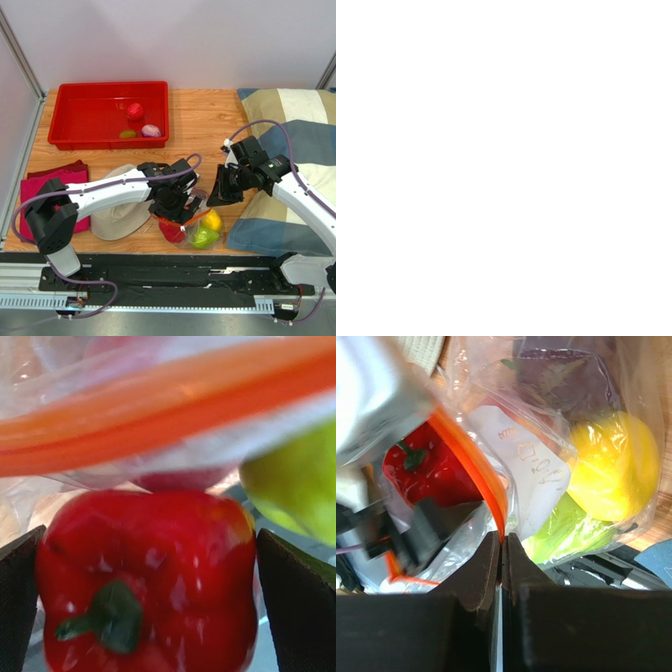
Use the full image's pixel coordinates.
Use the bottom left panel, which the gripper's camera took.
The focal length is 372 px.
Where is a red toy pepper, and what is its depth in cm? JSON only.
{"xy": [147, 589], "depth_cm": 11.0}
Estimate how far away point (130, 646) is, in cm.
10.8
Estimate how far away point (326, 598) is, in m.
0.09
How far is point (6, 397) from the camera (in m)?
0.17
